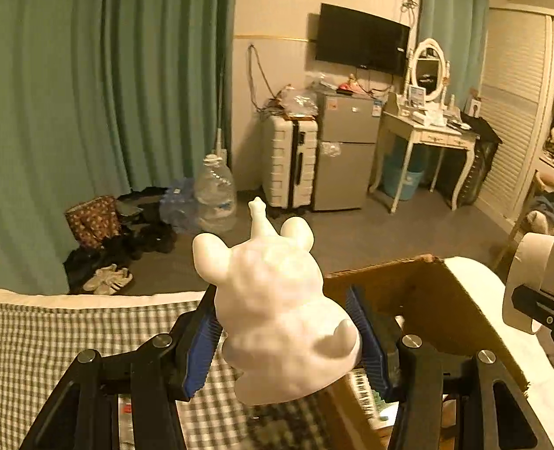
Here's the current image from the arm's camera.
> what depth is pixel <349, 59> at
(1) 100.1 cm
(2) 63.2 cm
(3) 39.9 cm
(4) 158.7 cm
(4)
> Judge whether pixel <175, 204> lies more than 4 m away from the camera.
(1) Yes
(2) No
(2)
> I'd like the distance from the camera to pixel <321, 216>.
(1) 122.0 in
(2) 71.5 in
(2)
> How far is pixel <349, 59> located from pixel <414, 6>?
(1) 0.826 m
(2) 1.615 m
(1)
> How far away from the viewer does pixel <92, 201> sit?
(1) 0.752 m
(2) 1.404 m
(2)
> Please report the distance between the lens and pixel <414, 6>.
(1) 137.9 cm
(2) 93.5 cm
(1)
